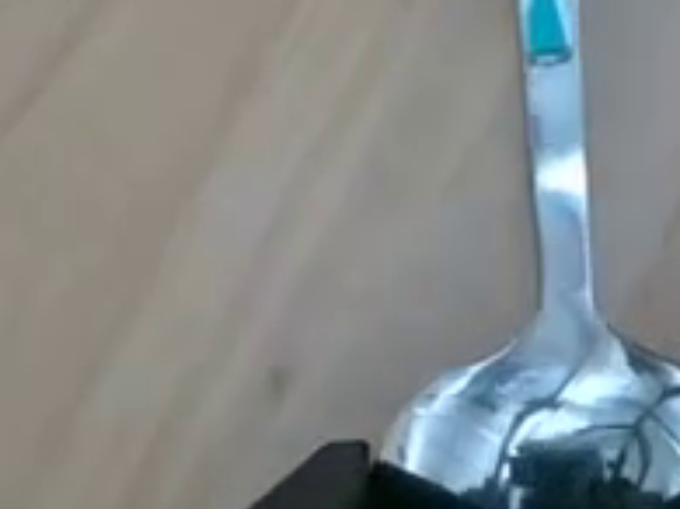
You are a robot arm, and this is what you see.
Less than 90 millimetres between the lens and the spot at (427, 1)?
no
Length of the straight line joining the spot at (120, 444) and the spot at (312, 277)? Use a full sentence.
The distance from the spot at (120, 444) to the spot at (312, 277) is 26 millimetres.
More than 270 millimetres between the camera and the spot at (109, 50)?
no
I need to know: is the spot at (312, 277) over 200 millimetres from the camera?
no
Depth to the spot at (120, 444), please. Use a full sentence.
From the look of it, the spot at (120, 444) is 120 millimetres from the camera.
